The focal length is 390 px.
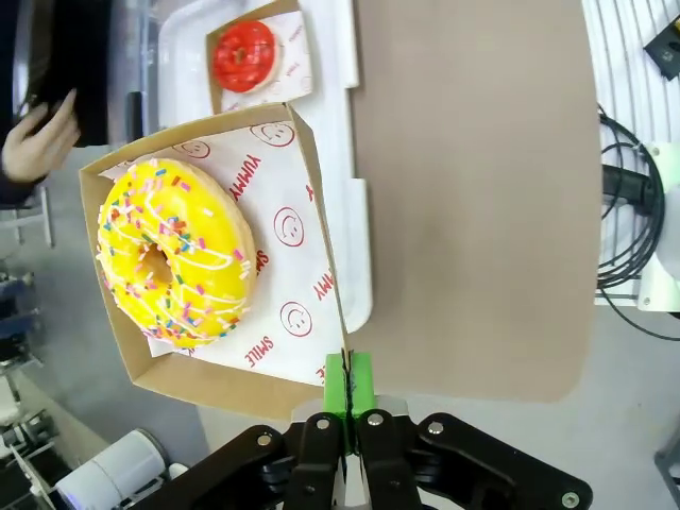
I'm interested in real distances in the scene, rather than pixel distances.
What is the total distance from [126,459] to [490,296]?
2.89 meters

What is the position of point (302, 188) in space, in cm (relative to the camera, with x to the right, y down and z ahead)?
(-1.6, -3.1, 16.5)

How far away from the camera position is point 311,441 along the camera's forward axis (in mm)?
92

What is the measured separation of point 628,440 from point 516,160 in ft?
4.57

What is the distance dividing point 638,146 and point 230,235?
20.23 inches

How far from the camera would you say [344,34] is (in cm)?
36.4

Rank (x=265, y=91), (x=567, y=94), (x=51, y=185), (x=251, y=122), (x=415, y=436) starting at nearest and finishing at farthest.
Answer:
(x=415, y=436) < (x=251, y=122) < (x=567, y=94) < (x=265, y=91) < (x=51, y=185)

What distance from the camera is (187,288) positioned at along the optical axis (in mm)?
152

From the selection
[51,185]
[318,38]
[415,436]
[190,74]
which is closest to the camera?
[415,436]

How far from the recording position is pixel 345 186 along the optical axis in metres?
0.42

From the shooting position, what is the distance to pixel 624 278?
1.355 feet

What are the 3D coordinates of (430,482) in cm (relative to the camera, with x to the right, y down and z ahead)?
(2.6, 6.3, 9.4)

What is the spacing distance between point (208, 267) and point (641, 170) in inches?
20.94

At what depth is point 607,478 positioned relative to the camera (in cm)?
110.4

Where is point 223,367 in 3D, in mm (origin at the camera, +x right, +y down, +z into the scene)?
(-69, 63, 217)

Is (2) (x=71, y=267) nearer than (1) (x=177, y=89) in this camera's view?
No

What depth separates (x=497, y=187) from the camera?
36.8 centimetres

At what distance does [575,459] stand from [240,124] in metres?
1.61

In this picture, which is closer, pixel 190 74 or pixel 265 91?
pixel 265 91

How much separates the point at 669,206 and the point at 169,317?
556mm

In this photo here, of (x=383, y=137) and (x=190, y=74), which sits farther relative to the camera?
(x=190, y=74)

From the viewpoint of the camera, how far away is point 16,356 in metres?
3.60

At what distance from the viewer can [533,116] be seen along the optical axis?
335mm
